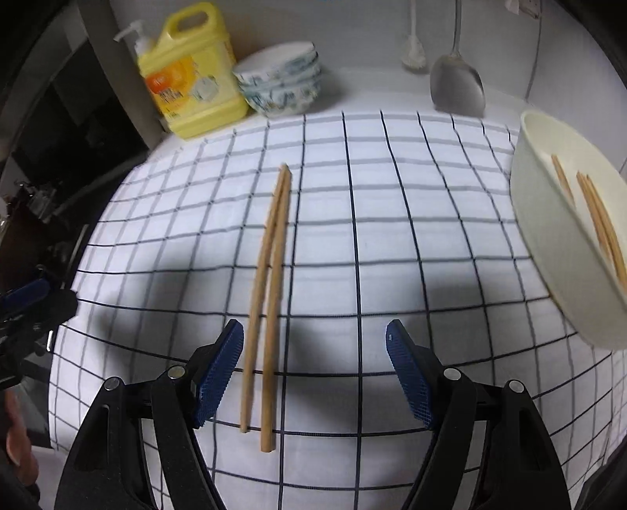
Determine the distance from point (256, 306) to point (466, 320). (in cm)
14.9 centimetres
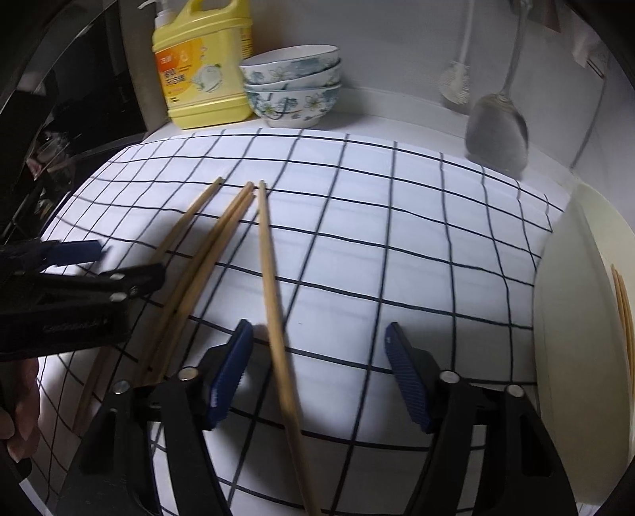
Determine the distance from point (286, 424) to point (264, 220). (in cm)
12.9 centimetres
